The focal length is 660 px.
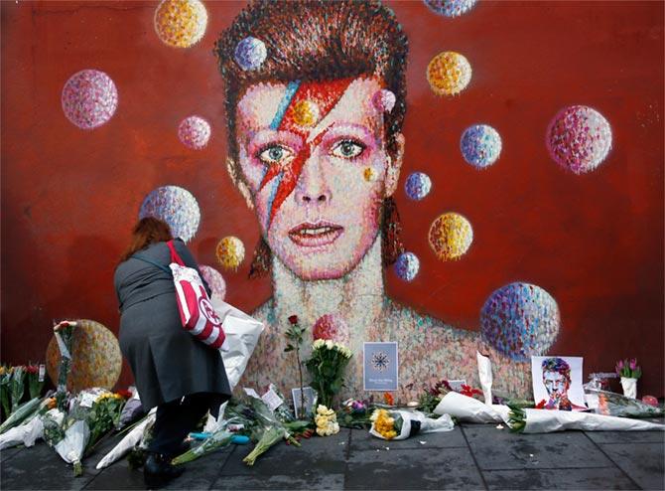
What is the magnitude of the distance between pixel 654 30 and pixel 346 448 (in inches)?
160

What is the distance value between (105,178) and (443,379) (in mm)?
3194

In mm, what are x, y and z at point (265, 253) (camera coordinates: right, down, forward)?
(-544, 69, 5375)

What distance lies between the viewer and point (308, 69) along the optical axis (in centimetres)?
536

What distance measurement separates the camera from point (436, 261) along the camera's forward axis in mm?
5285

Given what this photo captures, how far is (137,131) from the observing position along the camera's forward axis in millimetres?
5457

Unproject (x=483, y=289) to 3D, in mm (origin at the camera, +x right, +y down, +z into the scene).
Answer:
(1203, 351, 5258)

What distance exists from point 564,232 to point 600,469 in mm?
2025

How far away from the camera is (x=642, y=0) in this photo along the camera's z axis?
5.34m

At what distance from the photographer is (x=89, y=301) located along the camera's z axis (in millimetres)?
5449

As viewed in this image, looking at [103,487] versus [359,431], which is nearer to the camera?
[103,487]

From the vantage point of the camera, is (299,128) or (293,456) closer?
(293,456)

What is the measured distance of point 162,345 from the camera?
12.0 ft

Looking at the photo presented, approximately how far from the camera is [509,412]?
4.63 metres

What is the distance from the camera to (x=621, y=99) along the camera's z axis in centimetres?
529

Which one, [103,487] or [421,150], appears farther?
[421,150]

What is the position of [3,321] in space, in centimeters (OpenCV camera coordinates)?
(-273, 63, 550)

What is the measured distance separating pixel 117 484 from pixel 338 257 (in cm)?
238

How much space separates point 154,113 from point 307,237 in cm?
162

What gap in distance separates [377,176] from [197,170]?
4.85ft

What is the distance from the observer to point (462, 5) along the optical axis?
534cm
